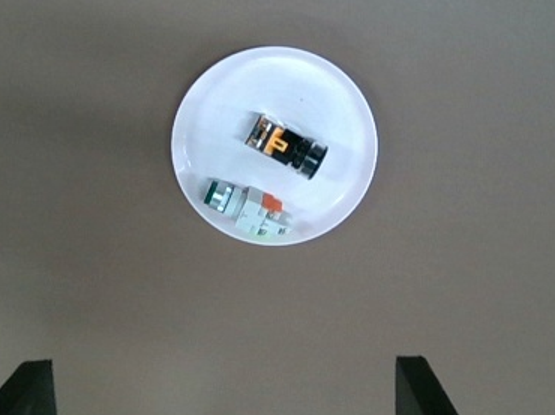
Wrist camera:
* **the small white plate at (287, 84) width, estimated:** 19 cm
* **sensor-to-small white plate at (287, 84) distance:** 52 cm
